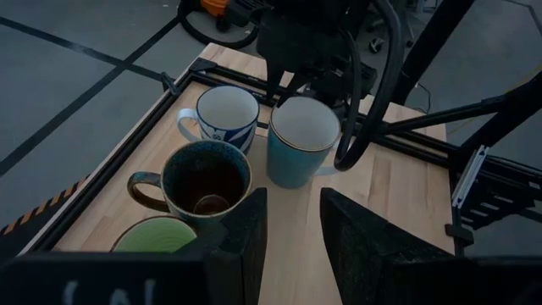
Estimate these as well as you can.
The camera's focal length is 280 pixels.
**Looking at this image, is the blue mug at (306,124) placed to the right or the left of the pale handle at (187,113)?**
Right.

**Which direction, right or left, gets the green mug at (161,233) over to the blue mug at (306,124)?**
Right.

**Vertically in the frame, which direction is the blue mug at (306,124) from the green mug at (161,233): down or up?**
Up.

